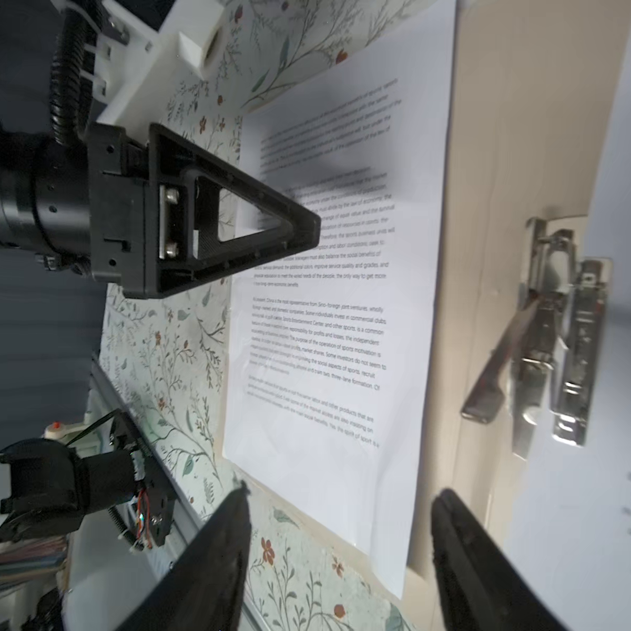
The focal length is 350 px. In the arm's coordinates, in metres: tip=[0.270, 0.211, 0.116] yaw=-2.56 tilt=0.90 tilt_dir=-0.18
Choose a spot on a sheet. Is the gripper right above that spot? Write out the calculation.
Sheet: pixel (334, 309)
Spot straight below the gripper: (482, 437)
Error right in the image ~ -0.095 m
Error up in the image ~ 0.065 m
Image right, in the arm's axes = (cos(yaw), sin(yaw)) = (cos(-2.56), sin(-2.56)) = (-0.836, -0.549)
Image up, in the arm's axes = (-sin(yaw), cos(yaw)) = (0.549, -0.836)
Move = error right * image right + error up * image up = -0.095 * (-0.836, -0.549) + 0.065 * (0.549, -0.836) = (0.115, -0.002) m
Target = tip + move = (0.270, 0.211) + (0.115, -0.002) = (0.385, 0.209) m
Length of the move = sqrt(0.115**2 + (-0.002)**2) = 0.115 m
Lined up (within 0.02 m)? 0.115 >= 0.02, so no
